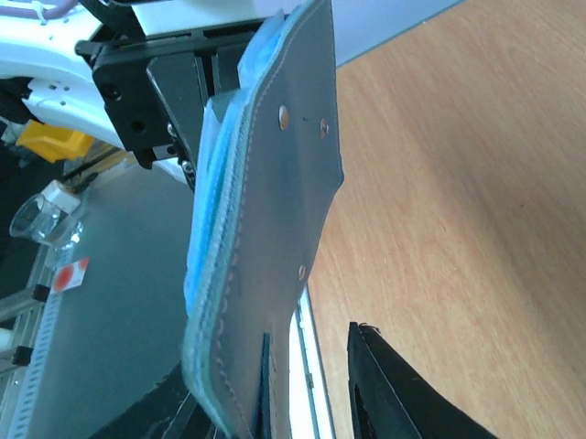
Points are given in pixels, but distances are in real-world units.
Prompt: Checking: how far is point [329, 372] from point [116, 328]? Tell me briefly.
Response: Roughly 350 mm in a straight line.

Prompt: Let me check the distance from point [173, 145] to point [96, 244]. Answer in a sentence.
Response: I get 604 mm.

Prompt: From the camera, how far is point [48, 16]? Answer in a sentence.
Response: I'd estimate 290 mm.

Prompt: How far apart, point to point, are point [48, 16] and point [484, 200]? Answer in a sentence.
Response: I'd say 440 mm.

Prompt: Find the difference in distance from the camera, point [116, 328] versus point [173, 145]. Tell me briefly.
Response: Looks like 375 mm.

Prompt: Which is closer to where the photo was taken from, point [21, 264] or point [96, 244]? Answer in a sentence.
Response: That would be point [96, 244].

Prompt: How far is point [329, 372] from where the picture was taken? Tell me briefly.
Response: Roughly 370 mm.

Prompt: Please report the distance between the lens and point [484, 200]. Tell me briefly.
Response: Around 382 mm.

